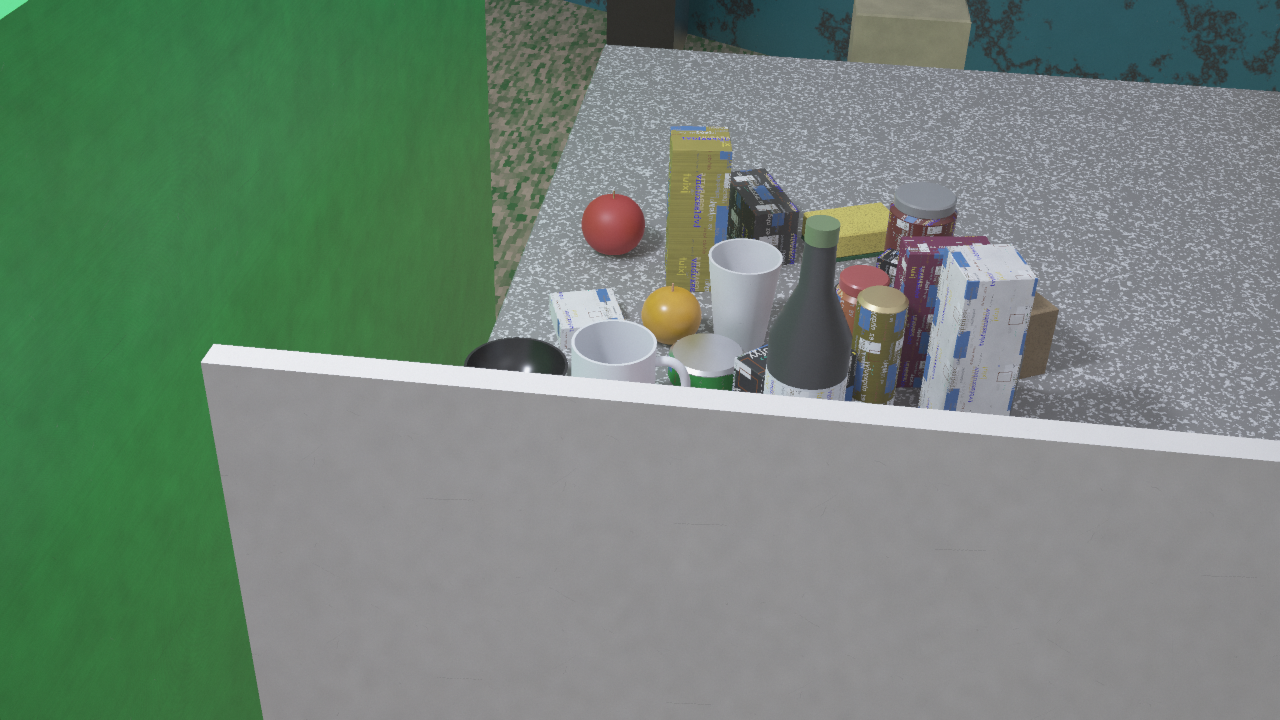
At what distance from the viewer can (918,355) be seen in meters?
1.517

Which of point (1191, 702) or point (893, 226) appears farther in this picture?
point (893, 226)

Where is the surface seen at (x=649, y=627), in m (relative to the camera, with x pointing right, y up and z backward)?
(0.006, -0.169, -0.880)

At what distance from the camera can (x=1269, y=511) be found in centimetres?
77.5

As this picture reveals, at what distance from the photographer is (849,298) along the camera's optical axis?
1.537 meters

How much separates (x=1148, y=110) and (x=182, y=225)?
1579mm

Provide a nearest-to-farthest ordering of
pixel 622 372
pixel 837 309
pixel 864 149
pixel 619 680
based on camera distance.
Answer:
pixel 619 680 < pixel 837 309 < pixel 622 372 < pixel 864 149

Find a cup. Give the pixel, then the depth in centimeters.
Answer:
(743,291), 153.7 centimeters

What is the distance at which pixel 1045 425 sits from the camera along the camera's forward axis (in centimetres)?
77.8

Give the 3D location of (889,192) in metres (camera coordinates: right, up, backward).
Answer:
(0.348, 0.234, -1.944)

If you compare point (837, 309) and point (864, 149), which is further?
point (864, 149)

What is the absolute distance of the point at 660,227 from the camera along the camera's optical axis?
183.9 cm

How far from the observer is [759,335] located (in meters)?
1.586

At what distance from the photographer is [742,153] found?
6.685ft

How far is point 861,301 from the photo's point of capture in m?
1.436

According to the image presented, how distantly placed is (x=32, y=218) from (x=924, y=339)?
905mm

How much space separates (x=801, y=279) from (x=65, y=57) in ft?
2.046

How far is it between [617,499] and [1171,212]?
1350mm
